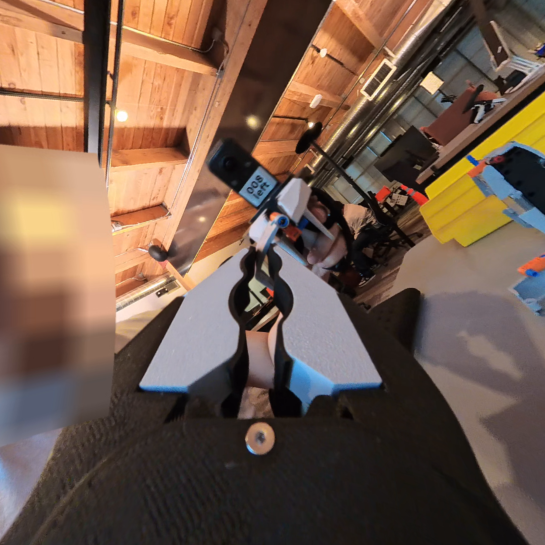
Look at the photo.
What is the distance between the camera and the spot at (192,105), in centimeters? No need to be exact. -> About 325 cm
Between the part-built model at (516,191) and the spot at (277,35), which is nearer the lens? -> The part-built model at (516,191)
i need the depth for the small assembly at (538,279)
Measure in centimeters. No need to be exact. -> About 22 cm
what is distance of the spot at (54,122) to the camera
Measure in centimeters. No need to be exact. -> About 226 cm
